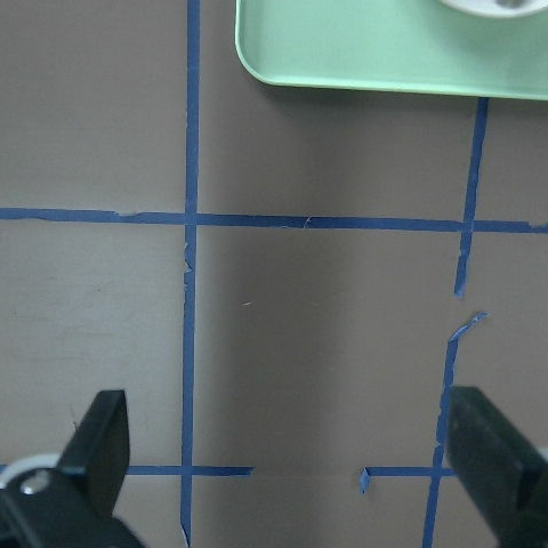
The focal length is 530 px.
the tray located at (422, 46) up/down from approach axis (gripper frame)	16.0 centimeters up
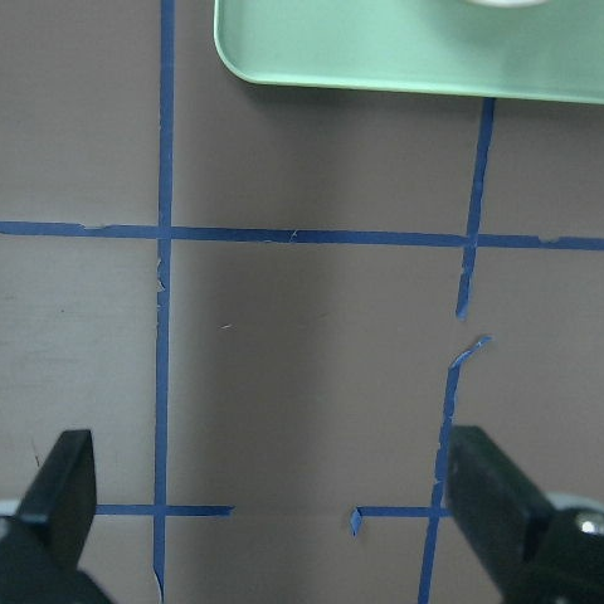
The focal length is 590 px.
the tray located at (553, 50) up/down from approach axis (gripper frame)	16.1 centimeters up
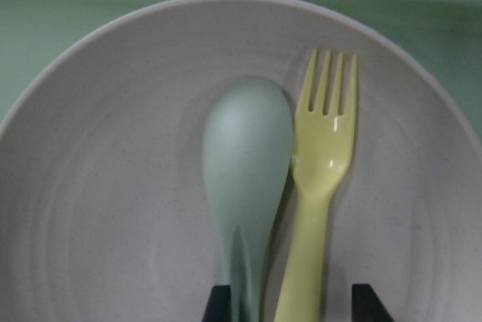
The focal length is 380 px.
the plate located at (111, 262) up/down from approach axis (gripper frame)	1.6 centimeters up
